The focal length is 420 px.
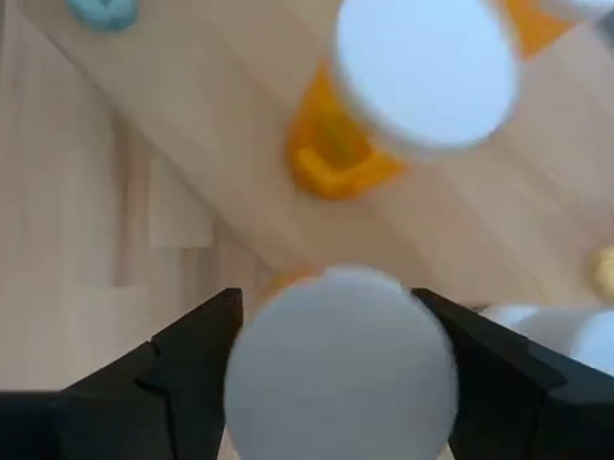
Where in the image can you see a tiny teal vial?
[104,14]

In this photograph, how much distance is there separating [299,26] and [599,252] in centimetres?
16.0

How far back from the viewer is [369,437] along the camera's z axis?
0.256ft

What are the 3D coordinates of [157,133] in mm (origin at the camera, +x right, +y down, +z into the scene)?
(-51, -33, 140)

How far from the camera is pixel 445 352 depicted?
0.083m

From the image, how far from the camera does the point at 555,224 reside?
0.181m

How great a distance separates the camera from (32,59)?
0.268 metres

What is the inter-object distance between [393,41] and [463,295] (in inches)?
4.19

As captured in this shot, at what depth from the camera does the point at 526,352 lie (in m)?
0.071

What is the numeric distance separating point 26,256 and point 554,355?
11.10 inches

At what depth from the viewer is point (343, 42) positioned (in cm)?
8.8

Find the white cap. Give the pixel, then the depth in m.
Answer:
(339, 358), 0.078 m

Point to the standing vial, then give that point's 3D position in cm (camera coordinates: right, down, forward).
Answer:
(397, 116), at (1.9, -2.4, 8.9)

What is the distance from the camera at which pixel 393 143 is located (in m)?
0.094

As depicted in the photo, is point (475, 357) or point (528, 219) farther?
point (528, 219)

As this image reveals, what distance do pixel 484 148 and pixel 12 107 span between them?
283 millimetres

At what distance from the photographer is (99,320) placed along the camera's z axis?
257 mm

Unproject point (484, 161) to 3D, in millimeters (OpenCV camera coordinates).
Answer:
(74, -28, 175)

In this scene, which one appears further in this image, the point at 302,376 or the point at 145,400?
the point at 302,376

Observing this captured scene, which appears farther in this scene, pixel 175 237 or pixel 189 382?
pixel 175 237
